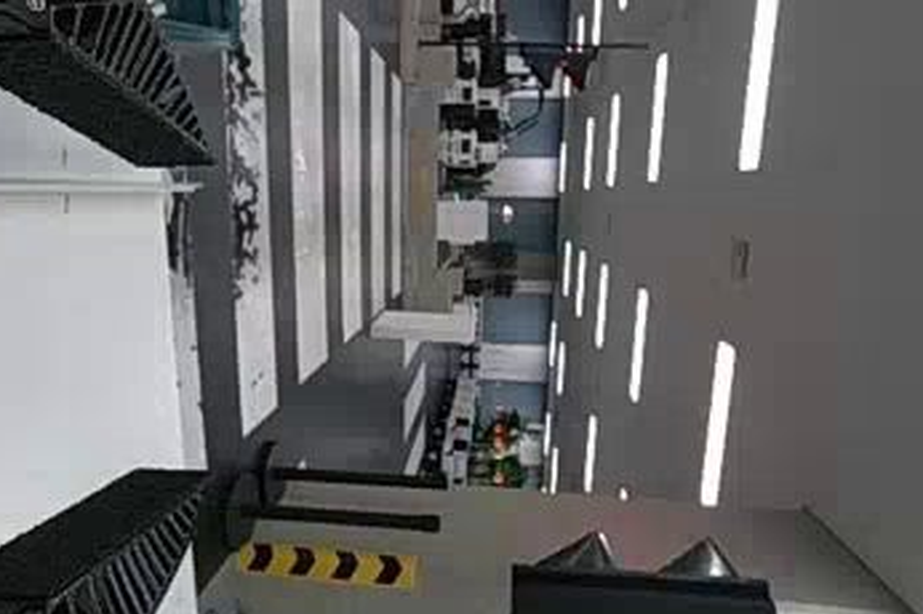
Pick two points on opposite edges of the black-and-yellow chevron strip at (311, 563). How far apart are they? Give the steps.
True size: about 76.2 cm
Endpoints: (238, 557), (413, 573)
Size in the image = sqrt((413 - 238)^2 + (573 - 557)^2) = 176 px
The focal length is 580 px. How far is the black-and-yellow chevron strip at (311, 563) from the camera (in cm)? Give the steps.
Depth = focal length * true size / size in the image = 580 * 76.2 / 176 = 251.1 cm
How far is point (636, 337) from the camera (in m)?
6.427
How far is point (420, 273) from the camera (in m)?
7.367
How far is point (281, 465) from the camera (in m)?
2.893
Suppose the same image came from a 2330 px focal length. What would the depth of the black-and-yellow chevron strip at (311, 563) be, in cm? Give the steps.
Depth = focal length * true size / size in the image = 2330 * 76.2 / 176 = 1008.8 cm
